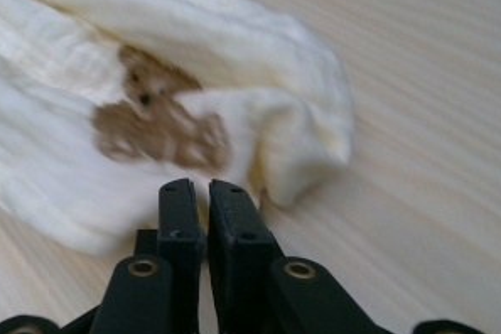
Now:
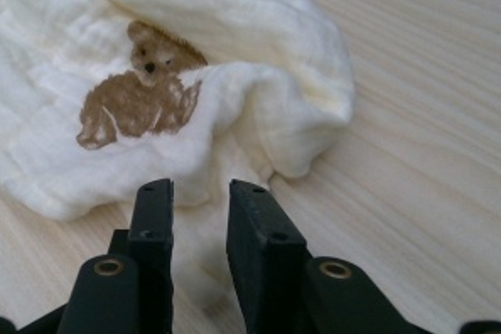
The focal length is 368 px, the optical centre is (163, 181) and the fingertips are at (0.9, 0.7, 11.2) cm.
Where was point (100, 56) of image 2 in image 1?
[90, 80]
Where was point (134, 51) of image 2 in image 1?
[126, 76]
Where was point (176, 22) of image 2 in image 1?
[168, 51]
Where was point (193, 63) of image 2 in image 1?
[186, 89]
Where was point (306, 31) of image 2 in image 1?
[305, 64]
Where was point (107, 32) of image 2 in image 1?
[96, 56]
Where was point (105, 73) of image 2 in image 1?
[98, 99]
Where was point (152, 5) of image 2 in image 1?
[142, 35]
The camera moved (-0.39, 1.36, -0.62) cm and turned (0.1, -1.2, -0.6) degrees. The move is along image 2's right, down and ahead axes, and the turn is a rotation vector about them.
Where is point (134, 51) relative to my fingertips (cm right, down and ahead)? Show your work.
In image 1: (126, 76)
Lens distortion: small
Without the rotation = (126, 76) rotated by (-0.1, 1.2, 0.6) degrees = (135, 77)
Disparity in y = 77 - 51 = 26 px
Pixels from centre = 77 - 181 = -104 px
Depth = (focal length * move down - pixels from centre * move ahead) / disparity = (368 * 1.36 - (-104) * (-0.62)) / 26 = (500.48 - 64.48) / 26 = 436 / 26 = 16.8 cm
Right of the camera = (x - centre x) * depth / focal length = (134 - 163) * 16.8 / 368 = -1.3 cm
Down from the camera = (y - centre y) * depth / focal length = (51 - 181) * 16.8 / 368 = -5.9 cm
Offset = (right, down, depth) - fingertips = (-1.3, -5.9, 16.8) - (0.9, 0.7, 11.2) = (-2.2, -6.6, 5.6) cm
Is that point where the fingertips would close? no
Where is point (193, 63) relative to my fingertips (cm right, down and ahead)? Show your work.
In image 1: (186, 89)
Lens distortion: small
Without the rotation = (186, 89) rotated by (-0.1, 1.2, 0.6) degrees = (195, 90)
Disparity in y = 90 - 63 = 27 px
Pixels from centre = 90 - 181 = -91 px
Depth = (focal length * move down - pixels from centre * move ahead) / disparity = (368 * 1.36 - (-91) * (-0.62)) / 27 = (500.48 - 56.42) / 27 = 444.06 / 27 = 16.4 cm
Right of the camera = (x - centre x) * depth / focal length = (193 - 163) * 16.4 / 368 = 1.3 cm
Down from the camera = (y - centre y) * depth / focal length = (63 - 181) * 16.4 / 368 = -5.3 cm
Offset = (right, down, depth) - fingertips = (1.3, -5.3, 16.4) - (0.9, 0.7, 11.2) = (0.4, -6.0, 5.2) cm
Is that point where the fingertips would close? no
